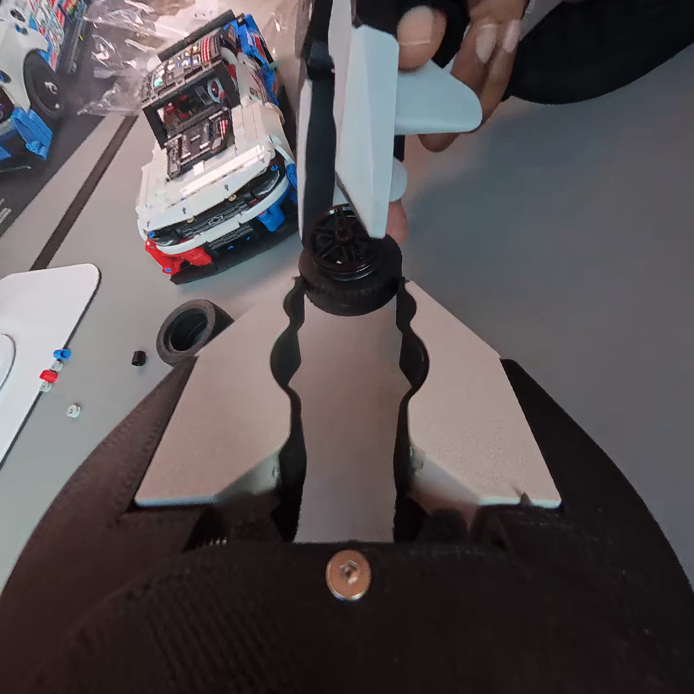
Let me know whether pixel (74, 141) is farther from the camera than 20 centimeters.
Yes

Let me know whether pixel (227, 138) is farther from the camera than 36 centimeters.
No

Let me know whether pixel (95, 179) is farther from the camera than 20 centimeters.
Yes

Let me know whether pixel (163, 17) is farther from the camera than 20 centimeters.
Yes

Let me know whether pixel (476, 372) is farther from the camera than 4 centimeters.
Yes

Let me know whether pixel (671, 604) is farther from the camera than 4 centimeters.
Yes

